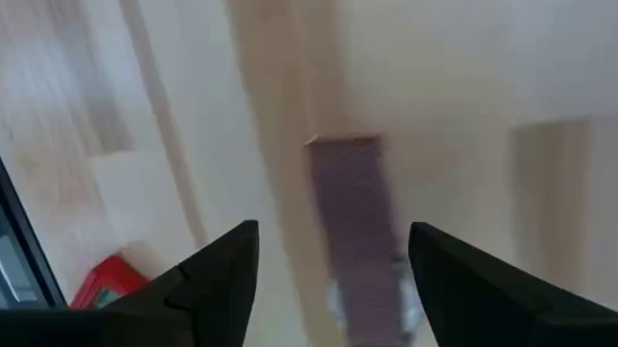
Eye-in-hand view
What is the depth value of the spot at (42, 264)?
20.1 cm
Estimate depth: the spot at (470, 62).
12.1 cm
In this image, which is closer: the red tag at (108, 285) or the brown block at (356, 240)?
the brown block
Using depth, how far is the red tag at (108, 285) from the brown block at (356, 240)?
13.0 cm
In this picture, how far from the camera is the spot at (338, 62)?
13.0 cm
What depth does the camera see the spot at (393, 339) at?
16.1 cm
